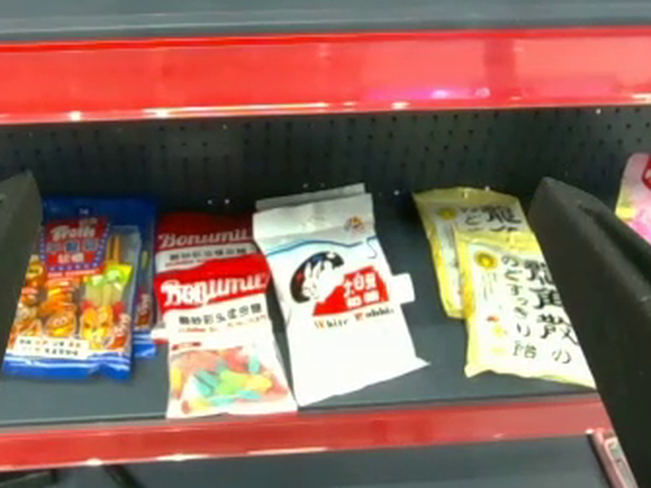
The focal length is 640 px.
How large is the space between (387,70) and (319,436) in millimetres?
420

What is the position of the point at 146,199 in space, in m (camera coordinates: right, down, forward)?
(-0.221, -0.054, 0.760)

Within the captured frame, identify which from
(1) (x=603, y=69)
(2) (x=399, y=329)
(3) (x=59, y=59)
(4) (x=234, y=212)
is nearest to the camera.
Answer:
(3) (x=59, y=59)

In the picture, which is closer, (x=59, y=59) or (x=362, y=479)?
(x=59, y=59)

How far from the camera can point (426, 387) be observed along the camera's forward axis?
2.178 feet

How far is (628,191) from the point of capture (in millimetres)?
654

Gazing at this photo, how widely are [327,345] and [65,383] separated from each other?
0.872 feet

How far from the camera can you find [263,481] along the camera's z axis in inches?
38.69

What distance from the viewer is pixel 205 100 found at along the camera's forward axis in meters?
0.32

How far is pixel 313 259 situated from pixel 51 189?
0.33m

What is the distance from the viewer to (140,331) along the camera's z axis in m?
0.65

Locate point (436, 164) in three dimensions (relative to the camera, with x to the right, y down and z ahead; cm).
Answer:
(13.4, -9.9, 81.1)

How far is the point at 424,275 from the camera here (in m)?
0.76

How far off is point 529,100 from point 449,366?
0.39 metres

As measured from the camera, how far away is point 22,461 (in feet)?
1.95

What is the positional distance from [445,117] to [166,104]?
0.51m

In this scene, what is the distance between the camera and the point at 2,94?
300mm

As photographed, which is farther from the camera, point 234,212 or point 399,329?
point 234,212

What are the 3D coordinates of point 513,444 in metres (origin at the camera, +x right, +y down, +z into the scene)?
(0.296, 0.320, 1.072)

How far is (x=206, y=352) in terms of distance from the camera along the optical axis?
630 mm

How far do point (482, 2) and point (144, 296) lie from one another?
0.47 meters

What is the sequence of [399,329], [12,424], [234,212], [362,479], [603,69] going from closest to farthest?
[603,69] → [12,424] → [399,329] → [234,212] → [362,479]
